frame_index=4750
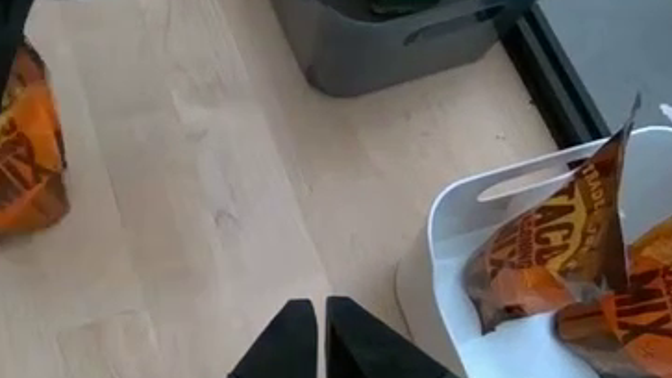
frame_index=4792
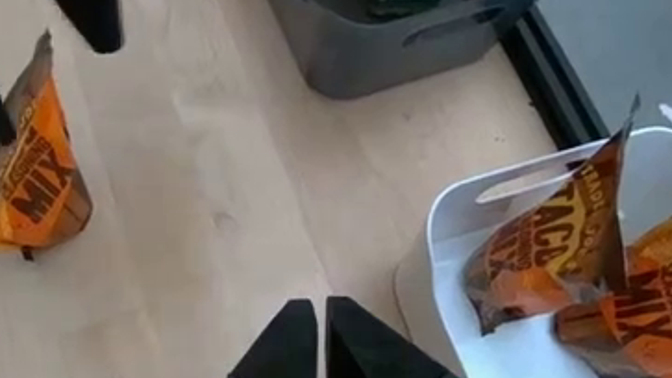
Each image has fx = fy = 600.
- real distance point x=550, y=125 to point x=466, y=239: 9.8cm
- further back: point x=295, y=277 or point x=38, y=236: Point x=295, y=277
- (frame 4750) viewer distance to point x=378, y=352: 8.2cm
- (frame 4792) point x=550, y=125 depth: 37.2cm
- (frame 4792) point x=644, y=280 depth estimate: 28.5cm
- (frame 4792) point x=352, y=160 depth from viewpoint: 34.6cm
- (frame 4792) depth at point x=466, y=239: 32.3cm
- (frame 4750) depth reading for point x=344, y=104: 35.8cm
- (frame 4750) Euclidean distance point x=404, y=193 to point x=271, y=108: 9.0cm
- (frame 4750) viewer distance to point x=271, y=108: 34.8cm
